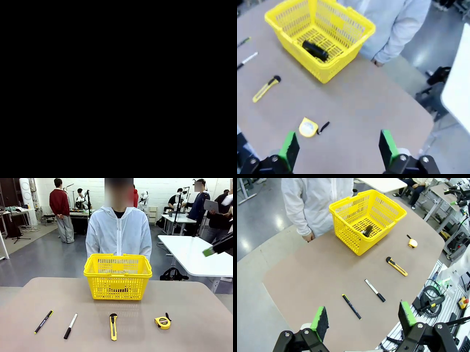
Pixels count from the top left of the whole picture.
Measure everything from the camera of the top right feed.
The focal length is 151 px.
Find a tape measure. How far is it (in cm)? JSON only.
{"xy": [308, 128], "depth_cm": 48.3}
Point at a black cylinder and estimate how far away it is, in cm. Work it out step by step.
Location: (314, 51)
Endpoints: (302, 42), (327, 58)
Size in pixels = √((327 − 302)² + (58 − 42)²) = 30 px
True size ≈ 12.3 cm
Distance from the camera = focal length × true size / size in pixels = 151 × 12.3 / 30 = 61.9 cm
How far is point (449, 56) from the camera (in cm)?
208.3
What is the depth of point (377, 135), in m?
0.519
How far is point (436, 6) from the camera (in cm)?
276.3
